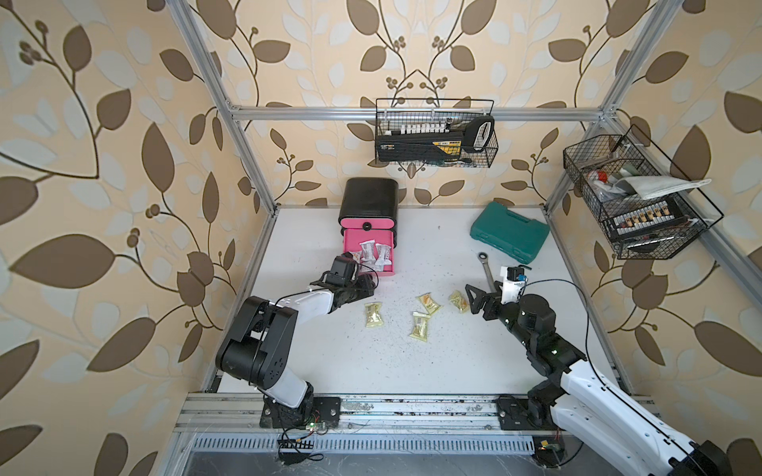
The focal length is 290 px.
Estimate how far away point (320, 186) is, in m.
1.185
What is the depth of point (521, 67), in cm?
84.1
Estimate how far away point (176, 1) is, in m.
0.710
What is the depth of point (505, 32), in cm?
77.6
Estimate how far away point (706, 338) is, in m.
0.656
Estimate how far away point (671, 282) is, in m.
0.731
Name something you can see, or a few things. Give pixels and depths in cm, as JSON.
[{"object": "black yellow tool box", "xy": [433, 146], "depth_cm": 84.0}, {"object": "black drawer cabinet", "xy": [373, 203], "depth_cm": 101.3}, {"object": "socket set in basket", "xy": [668, 212], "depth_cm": 65.9}, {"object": "white paper in basket", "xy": [651, 186], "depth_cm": 63.8}, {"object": "green plastic tool case", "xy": [521, 236], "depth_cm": 109.2}, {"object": "silver ratchet wrench", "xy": [482, 256], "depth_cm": 106.4}]
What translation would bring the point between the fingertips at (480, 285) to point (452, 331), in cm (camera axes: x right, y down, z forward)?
-5.9, 15.5, 8.8
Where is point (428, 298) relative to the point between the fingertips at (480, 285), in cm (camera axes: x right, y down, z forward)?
-12.6, 6.6, 13.8
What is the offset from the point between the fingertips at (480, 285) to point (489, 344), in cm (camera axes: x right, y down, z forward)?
4.7, 18.5, 6.1
